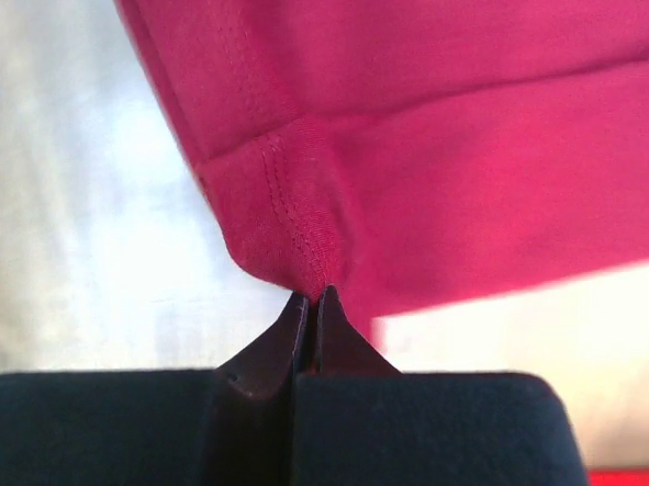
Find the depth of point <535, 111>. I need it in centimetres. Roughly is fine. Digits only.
17
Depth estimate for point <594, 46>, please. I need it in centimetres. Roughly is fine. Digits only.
17
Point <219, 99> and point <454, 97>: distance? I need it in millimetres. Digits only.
89
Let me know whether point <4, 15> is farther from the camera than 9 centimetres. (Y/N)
Y
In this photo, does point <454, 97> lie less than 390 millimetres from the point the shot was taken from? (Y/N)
Y
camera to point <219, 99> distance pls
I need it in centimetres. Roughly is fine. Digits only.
15
